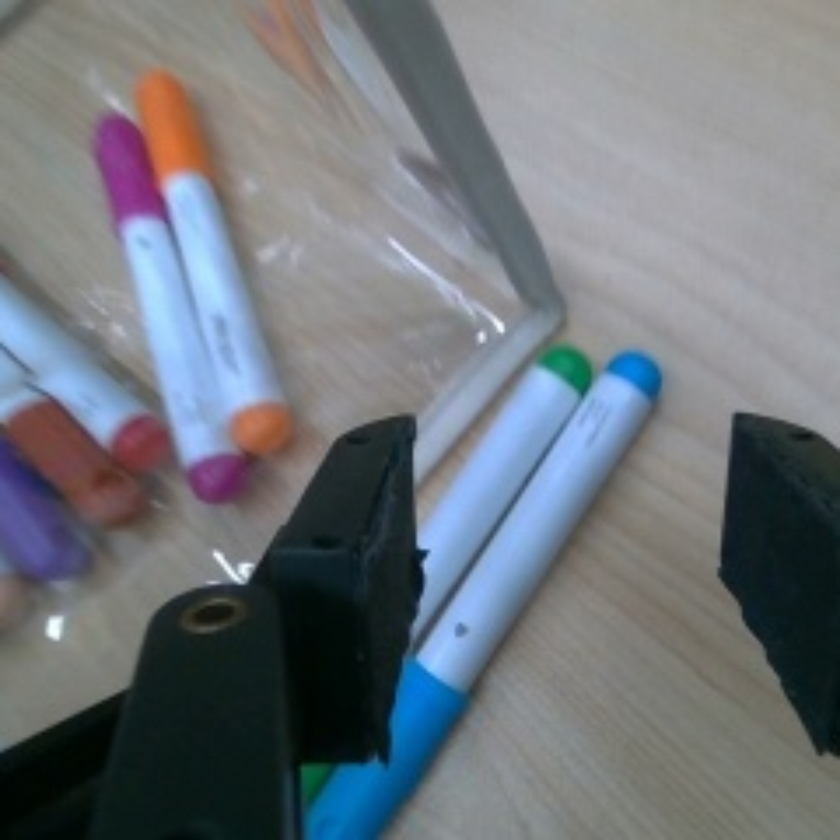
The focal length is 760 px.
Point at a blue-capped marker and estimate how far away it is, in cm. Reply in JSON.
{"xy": [589, 435], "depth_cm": 18.2}
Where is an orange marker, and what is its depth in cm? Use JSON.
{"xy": [208, 264], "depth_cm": 21.0}
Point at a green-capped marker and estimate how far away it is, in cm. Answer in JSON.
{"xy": [512, 442], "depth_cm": 18.4}
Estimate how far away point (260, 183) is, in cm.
23.5
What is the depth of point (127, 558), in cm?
20.6
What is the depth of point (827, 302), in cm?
19.4
